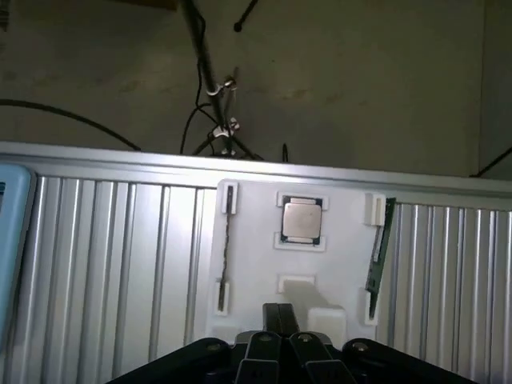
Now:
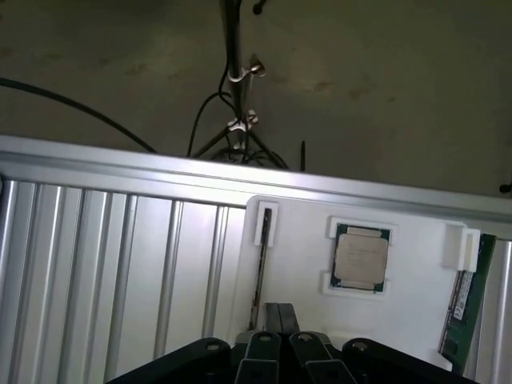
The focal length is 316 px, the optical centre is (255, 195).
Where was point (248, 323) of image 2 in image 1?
[221, 275]
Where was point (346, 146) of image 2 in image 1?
[324, 147]
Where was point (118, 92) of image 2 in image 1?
[114, 108]
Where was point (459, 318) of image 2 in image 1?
[376, 260]
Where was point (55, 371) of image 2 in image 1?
[80, 317]
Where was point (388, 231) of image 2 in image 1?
[321, 200]
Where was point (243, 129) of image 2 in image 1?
[226, 135]
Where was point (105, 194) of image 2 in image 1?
[112, 183]
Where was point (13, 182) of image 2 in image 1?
[43, 177]
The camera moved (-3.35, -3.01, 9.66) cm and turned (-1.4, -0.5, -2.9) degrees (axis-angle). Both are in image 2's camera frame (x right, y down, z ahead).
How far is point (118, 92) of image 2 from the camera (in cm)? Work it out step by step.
In image 1: (114, 108)
Lens distortion: small
Without the rotation = (114, 108) rotated by (1.4, 0.5, 2.9) degrees = (121, 93)
Disparity in x = 121 - 118 = 3 px, too small to triangulate
Estimated depth ≈ 112.7 cm
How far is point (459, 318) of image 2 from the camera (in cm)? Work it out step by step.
In image 1: (376, 260)
Lens distortion: small
Without the rotation = (376, 260) rotated by (1.4, 0.5, 2.9) degrees = (375, 258)
Disparity in x = 375 - 459 = -84 px
Pixels from centre = 375 - 255 = 120 px
Depth = (focal length * move right - pixels from centre * move ahead) / disparity = (316 * (-3.35) - 120 * 9.66) / (-84) = (-1058.6 - 1159.2) / (-84) = -2217.8 / (-84) = 26.4 cm
